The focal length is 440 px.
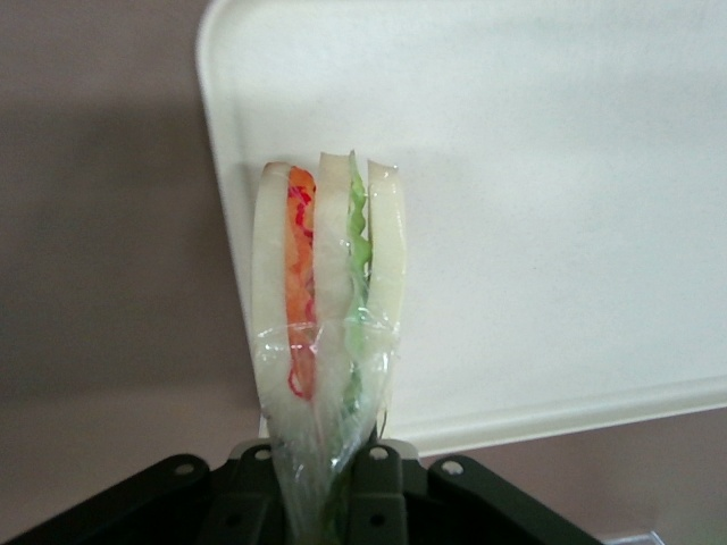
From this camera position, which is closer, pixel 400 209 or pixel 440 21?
pixel 400 209

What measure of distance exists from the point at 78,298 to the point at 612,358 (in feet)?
1.06

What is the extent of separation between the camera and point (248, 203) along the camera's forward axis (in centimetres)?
21.4

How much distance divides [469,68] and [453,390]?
186 mm

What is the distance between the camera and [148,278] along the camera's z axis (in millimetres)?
224

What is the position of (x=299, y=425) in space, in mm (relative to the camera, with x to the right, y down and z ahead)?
(-18, 38, 115)

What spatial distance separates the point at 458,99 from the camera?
209 millimetres

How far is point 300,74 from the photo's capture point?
0.635 ft

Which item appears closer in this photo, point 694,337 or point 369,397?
point 369,397

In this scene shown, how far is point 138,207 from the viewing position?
20.9 centimetres

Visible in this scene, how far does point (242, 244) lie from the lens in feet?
0.73

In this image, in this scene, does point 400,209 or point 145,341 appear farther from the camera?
point 145,341

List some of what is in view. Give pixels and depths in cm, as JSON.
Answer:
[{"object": "wrapped sandwich", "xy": [328, 340], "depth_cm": 12.7}]

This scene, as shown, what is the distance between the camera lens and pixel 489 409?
11.58 inches

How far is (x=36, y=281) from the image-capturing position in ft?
0.71

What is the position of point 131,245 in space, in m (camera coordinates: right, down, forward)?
(-0.116, -0.016, 0.216)

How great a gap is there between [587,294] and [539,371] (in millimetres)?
59

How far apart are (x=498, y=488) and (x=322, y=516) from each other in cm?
4.2
